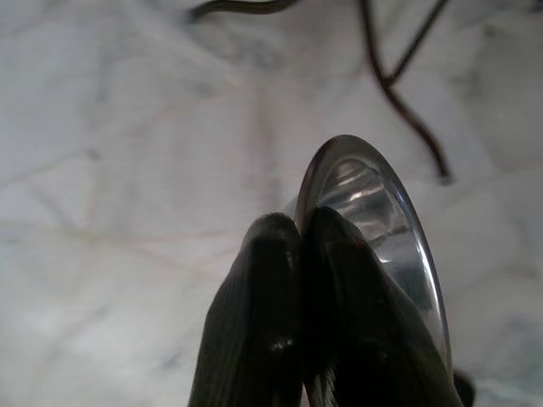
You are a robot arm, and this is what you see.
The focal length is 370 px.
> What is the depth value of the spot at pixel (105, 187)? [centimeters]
77.8 centimeters
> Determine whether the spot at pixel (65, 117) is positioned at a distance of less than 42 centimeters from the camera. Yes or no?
no
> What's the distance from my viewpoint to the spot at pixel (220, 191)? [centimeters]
77.8 centimeters
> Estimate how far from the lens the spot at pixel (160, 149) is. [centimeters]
79.3 centimeters
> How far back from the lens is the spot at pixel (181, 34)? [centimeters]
84.0 centimeters
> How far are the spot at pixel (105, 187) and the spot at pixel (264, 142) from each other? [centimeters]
35.3 centimeters
